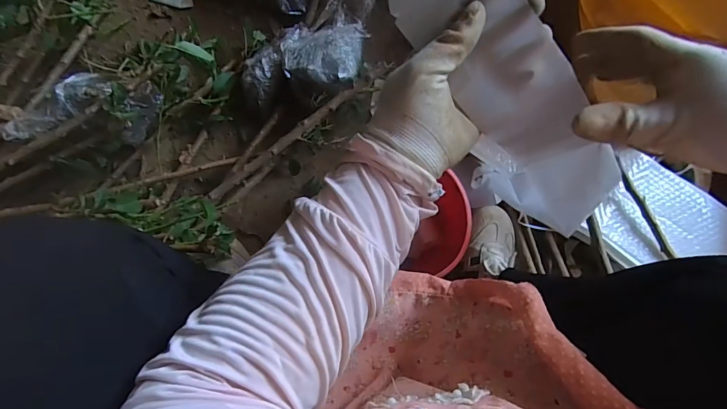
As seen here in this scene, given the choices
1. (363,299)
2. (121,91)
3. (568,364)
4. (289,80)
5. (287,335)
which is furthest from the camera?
(289,80)

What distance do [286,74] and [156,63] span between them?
0.171m

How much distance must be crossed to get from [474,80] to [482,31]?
34 millimetres

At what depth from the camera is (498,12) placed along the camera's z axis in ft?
0.891

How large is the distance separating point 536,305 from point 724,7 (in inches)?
17.75

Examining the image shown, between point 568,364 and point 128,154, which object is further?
point 128,154

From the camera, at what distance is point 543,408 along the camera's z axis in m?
0.319

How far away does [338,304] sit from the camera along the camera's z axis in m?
0.253

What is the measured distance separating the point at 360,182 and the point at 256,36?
19.12 inches

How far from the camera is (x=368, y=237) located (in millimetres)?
262

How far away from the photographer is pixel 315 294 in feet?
0.811

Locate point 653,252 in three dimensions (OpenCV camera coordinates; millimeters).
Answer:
(468, 77, 645)

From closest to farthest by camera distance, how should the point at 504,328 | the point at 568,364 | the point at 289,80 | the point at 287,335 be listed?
the point at 287,335, the point at 568,364, the point at 504,328, the point at 289,80

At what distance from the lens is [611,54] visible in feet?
0.969

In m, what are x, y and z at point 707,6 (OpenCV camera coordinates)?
(0.417, -0.240, 0.484)

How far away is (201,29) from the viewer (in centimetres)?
66.4

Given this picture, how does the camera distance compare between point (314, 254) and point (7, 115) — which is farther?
point (7, 115)

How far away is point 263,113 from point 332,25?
0.575 feet

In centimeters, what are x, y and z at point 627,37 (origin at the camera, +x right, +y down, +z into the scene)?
(18.2, -11.6, 27.6)

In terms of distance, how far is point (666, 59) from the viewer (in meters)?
0.256

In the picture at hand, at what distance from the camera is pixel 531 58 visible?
28.7 centimetres

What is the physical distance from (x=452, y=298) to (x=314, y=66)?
369 mm

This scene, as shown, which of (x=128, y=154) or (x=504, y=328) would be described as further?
(x=128, y=154)
